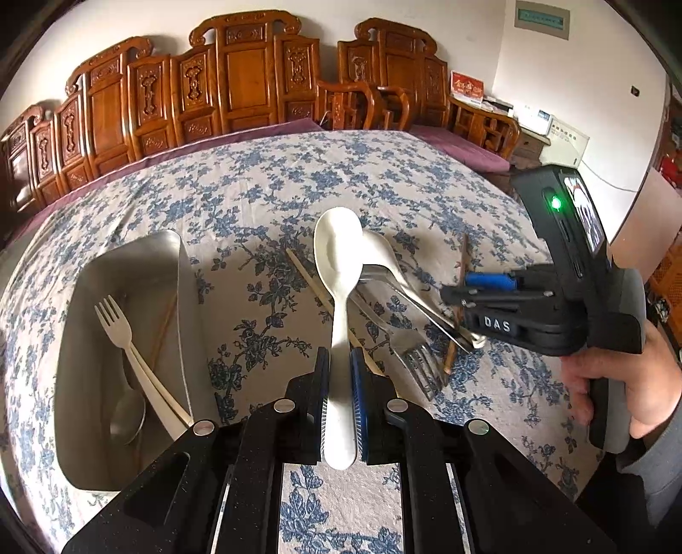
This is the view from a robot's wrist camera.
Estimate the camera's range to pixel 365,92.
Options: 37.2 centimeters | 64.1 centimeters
64.1 centimeters
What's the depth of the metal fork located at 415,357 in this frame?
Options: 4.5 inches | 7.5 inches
7.5 inches
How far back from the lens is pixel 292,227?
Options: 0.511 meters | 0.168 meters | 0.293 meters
0.293 meters
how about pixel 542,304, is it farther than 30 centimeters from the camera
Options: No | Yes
No
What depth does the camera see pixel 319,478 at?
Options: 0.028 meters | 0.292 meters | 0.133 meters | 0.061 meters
0.133 meters
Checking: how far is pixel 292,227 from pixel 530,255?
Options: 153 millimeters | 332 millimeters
332 millimeters
